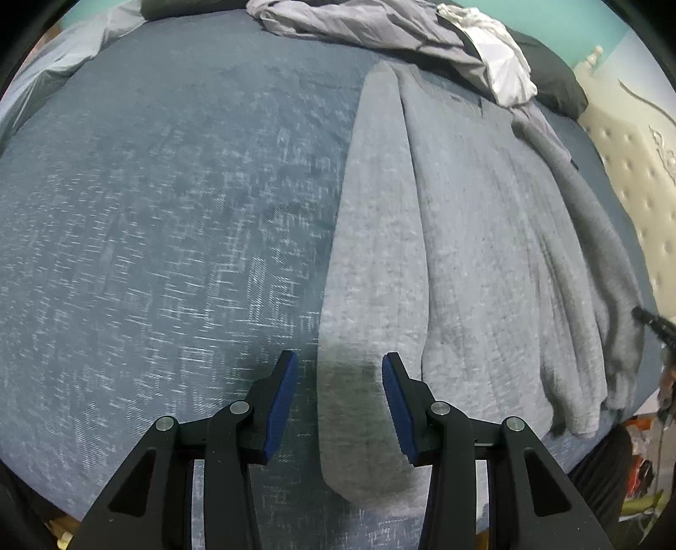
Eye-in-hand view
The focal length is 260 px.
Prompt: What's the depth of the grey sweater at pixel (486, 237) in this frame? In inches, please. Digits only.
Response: 9

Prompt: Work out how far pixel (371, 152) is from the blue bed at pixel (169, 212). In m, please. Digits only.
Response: 0.18

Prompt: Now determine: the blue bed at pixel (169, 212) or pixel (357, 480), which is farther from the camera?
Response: blue bed at pixel (169, 212)

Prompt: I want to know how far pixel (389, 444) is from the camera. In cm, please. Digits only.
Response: 14

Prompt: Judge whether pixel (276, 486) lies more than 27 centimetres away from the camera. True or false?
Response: false

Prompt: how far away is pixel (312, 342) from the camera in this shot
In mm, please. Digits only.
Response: 169

